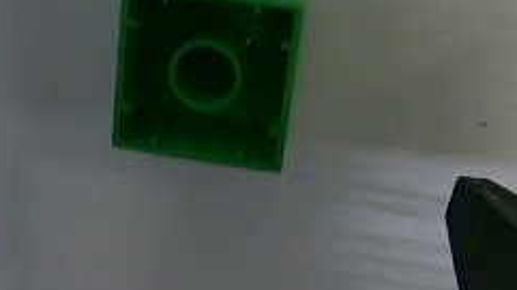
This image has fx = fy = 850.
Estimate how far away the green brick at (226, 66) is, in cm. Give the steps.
Real span ≈ 3.0 cm
Edge pixels: (121, 52), (293, 75)
Span in pixels = sqrt((293 - 121)^2 + (75 - 52)^2) = 174 px
Depth = focal length * real span / span in pixels = 850 * 3.0 / 174 = 14.7 cm
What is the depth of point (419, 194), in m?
0.17
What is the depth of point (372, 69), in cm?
16.4
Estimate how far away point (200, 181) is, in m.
0.18
